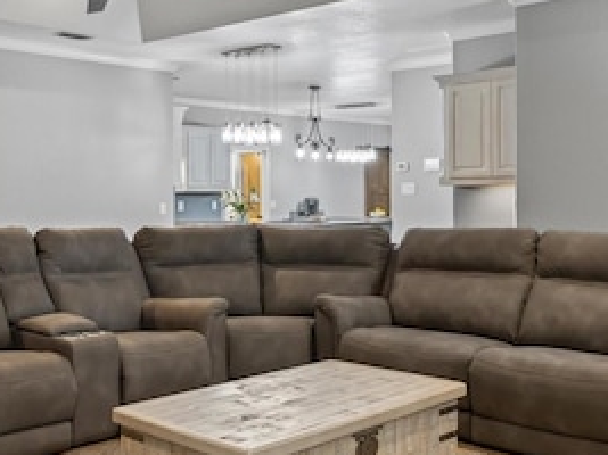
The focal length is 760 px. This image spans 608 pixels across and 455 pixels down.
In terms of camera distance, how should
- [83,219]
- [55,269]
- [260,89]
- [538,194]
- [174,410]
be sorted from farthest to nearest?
[260,89] → [83,219] → [538,194] → [55,269] → [174,410]

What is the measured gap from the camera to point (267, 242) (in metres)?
5.28

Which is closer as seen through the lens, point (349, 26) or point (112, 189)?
point (349, 26)

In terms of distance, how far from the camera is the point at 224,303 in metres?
4.48

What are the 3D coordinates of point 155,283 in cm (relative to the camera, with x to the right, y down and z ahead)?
(-95, 36, 479)

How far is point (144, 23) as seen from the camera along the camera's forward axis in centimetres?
677

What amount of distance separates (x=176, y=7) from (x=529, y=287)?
3859 millimetres

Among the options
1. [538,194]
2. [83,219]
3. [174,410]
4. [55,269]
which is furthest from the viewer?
[83,219]

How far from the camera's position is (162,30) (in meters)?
6.75

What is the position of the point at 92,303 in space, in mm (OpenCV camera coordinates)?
(-1229, 441, 4292)

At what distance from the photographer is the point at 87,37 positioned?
267 inches

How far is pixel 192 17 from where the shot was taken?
21.2 ft

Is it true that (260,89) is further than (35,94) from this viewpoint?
Yes

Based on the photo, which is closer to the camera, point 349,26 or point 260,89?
point 349,26

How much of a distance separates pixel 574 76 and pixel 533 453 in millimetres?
3064

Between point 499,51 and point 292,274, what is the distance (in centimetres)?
312

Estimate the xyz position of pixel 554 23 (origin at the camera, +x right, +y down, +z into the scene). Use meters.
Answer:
(1.76, -1.47, 5.81)

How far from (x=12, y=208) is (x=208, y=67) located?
270 centimetres

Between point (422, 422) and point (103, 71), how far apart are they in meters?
5.58

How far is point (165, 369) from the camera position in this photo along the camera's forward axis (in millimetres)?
4033

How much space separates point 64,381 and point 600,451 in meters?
2.40

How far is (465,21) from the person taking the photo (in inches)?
258

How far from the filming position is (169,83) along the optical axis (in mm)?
8180
